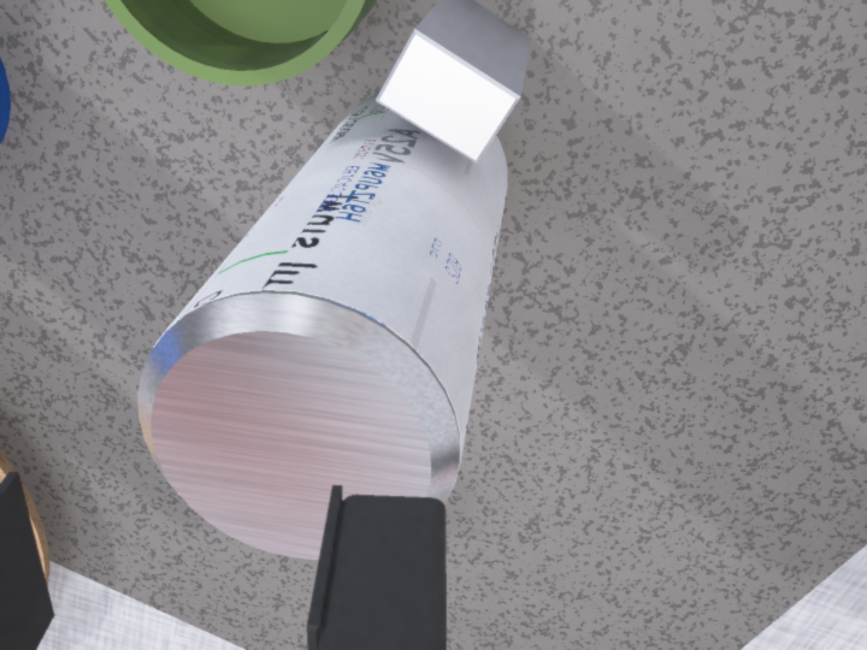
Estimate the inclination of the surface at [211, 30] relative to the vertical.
Approx. 3°
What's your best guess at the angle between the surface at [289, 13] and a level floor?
Approx. 0°
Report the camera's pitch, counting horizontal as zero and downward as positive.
Approx. 59°
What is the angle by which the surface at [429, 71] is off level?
Approx. 0°
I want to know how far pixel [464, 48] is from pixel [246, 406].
Approx. 91 millimeters
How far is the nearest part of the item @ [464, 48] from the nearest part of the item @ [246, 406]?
Approx. 6 millimeters
